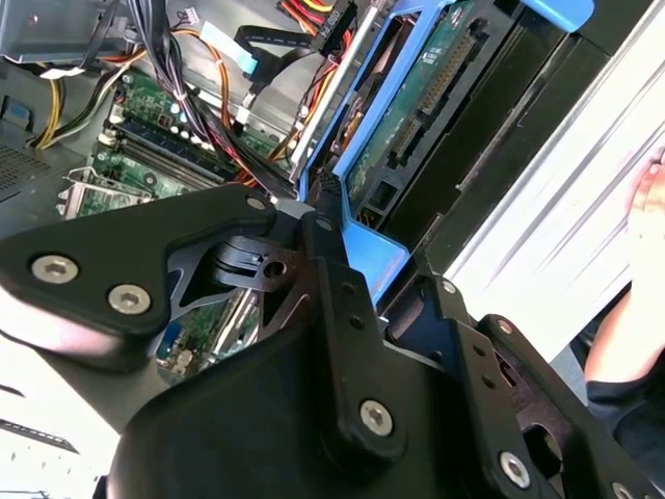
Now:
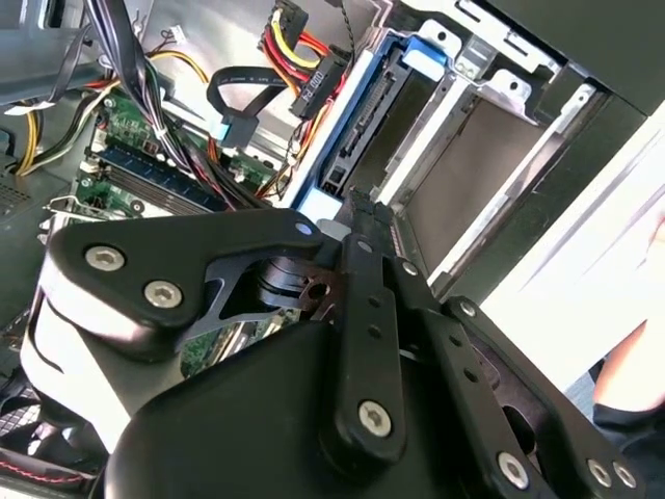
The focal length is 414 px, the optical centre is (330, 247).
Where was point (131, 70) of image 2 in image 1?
[158, 35]
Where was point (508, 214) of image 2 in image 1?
[497, 147]
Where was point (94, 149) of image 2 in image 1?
[112, 120]
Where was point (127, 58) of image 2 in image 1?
[157, 22]
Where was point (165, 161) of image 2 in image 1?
[179, 133]
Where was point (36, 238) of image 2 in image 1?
[55, 208]
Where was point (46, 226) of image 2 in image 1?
[64, 196]
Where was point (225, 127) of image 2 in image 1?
[254, 62]
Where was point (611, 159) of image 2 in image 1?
[582, 95]
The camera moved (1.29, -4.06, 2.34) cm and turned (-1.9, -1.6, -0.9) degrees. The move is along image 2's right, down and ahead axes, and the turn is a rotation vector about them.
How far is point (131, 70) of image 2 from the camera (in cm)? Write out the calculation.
Same point in image 1: (158, 35)
Lens distortion: small
Corrected for the turn = (158, 35) rotated by (1.9, 1.6, 0.9) degrees = (172, 17)
Shift in y = 17 − 70 = -53 px
Pixels from centre = 17 − 247 = -230 px
Depth = (focal length × move down − pixels from centre × move ahead) / shift = (414 × (-4.06) − (-230) × 2.34) / (-53) = (-1680.84 − (-538.2)) / (-53) = -1142.64 / (-53) = 21.6 cm
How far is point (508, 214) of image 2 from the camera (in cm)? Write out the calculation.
Same point in image 1: (497, 147)
Lens distortion: small
Corrected for the turn = (497, 147) rotated by (1.9, 1.6, 0.9) degrees = (514, 134)
Shift in y = 134 − 214 = -80 px
Pixels from centre = 134 − 247 = -113 px
Depth = (focal length × move down − pixels from centre × move ahead) / shift = (414 × (-4.06) − (-113) × 2.34) / (-80) = (-1680.84 − (-264.42)) / (-80) = -1416.42 / (-80) = 17.7 cm
